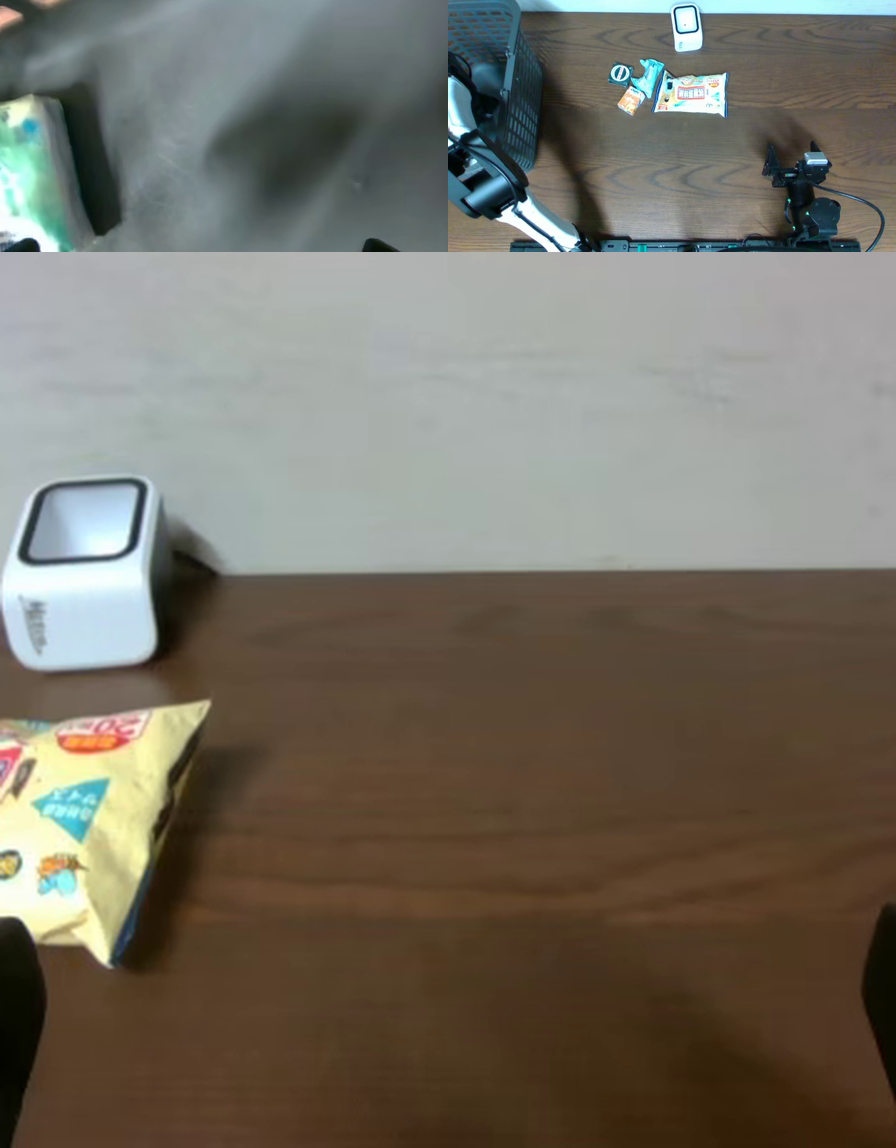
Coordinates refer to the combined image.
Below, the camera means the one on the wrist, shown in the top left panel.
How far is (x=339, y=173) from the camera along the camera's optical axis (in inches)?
6.05

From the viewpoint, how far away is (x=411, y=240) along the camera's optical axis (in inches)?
6.00

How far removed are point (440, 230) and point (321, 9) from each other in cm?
10.3

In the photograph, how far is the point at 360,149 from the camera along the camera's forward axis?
152 millimetres

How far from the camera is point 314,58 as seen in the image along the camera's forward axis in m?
0.151

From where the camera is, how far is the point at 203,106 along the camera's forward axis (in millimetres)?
158

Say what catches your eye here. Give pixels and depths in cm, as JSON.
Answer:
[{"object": "soft green-and-white packet", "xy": [9, 184], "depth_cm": 13.7}]

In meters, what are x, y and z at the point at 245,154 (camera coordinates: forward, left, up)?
(0.158, -0.009, -0.013)

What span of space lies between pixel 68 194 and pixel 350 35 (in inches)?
5.27

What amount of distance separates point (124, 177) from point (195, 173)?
0.034 metres

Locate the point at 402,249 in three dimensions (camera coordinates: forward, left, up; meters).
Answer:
(0.154, -0.075, -0.052)

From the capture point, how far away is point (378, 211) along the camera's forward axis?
0.153 metres

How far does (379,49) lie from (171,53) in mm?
86

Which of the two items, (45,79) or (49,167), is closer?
(49,167)

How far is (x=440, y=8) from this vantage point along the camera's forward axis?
0.466 feet

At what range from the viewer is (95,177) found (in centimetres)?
16.4

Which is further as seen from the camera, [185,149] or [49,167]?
[185,149]
